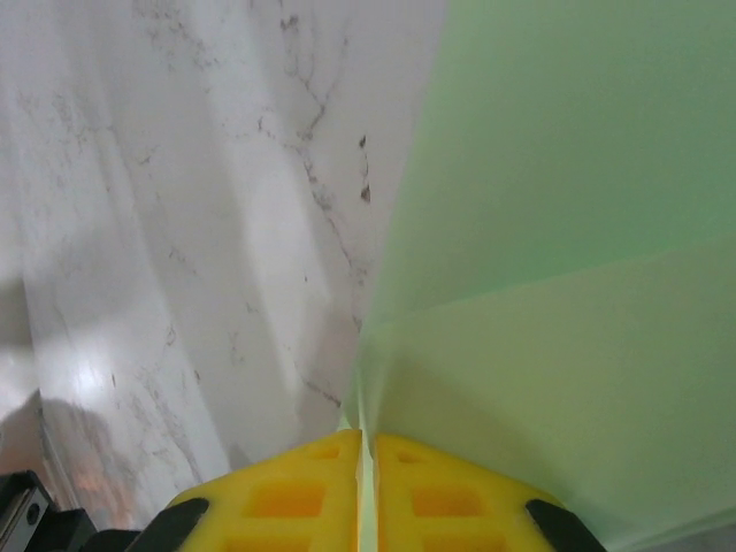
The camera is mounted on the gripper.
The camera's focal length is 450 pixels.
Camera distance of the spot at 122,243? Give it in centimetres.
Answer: Approx. 21.7 centimetres.
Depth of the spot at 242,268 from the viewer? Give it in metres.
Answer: Approx. 0.132 metres.
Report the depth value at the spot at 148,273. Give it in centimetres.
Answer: Approx. 19.4 centimetres.
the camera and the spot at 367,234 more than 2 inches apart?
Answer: Yes.
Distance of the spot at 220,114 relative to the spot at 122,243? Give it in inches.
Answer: Approx. 4.8 inches.
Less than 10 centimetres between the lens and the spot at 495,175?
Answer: Yes.
